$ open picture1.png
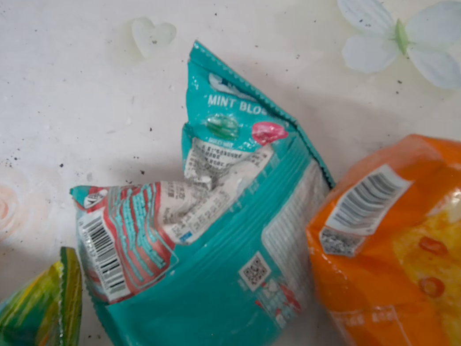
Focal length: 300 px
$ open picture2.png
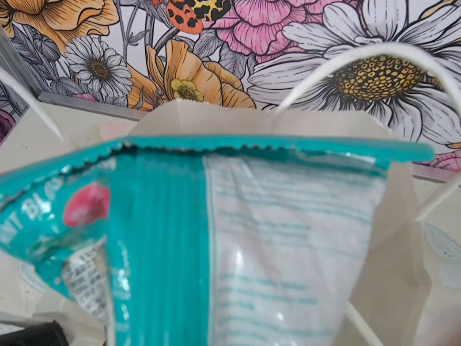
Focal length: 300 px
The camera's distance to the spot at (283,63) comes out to seventeen inches.
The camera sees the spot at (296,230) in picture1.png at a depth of five inches.
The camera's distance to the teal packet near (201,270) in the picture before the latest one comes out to four inches.
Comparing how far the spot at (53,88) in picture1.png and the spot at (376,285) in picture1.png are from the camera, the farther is the spot at (53,88) in picture1.png.
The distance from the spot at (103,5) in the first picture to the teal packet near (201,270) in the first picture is eight inches.
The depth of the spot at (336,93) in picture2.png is eighteen inches.
